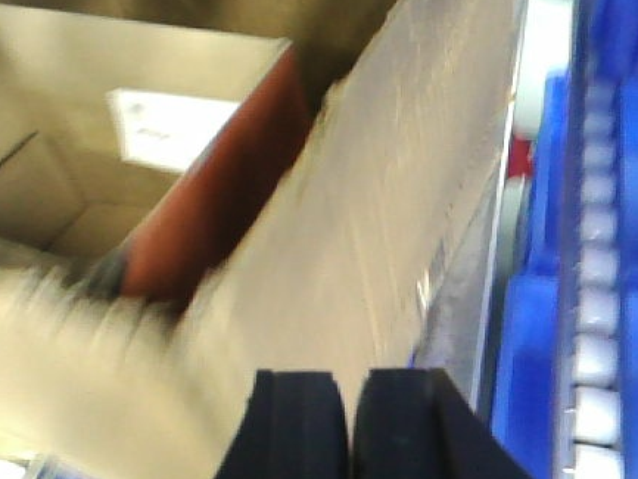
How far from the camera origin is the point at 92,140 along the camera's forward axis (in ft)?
1.454

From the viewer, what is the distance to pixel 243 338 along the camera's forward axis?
8.21 inches

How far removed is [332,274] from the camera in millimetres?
266

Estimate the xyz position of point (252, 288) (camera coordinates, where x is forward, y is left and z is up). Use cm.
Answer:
(20.8, 1.9, -1.4)

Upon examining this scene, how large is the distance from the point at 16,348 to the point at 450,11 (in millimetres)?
221

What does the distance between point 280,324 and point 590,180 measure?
356 mm

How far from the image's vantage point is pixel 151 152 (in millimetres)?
433

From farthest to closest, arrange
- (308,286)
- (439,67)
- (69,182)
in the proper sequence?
(69,182), (439,67), (308,286)

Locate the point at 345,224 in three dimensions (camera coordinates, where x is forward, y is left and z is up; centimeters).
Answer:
(26.7, -1.0, 0.5)

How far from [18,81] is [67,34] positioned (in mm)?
53

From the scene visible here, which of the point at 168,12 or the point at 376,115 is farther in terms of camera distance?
the point at 168,12

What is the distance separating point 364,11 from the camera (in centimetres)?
49.3

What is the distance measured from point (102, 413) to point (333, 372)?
9.1cm

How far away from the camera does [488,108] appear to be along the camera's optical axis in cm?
44.4

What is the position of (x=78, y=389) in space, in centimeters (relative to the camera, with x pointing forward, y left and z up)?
(23.1, 7.4, -4.7)

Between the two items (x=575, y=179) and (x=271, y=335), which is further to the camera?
(x=575, y=179)

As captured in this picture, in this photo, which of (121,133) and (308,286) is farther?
(121,133)

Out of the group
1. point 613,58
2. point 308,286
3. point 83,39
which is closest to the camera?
point 308,286

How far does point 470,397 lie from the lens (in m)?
0.430

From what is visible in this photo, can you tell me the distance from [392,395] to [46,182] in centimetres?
41.3

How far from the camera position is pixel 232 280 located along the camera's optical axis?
0.647 feet

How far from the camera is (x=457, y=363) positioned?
0.444 m

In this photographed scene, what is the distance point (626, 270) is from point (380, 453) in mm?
416
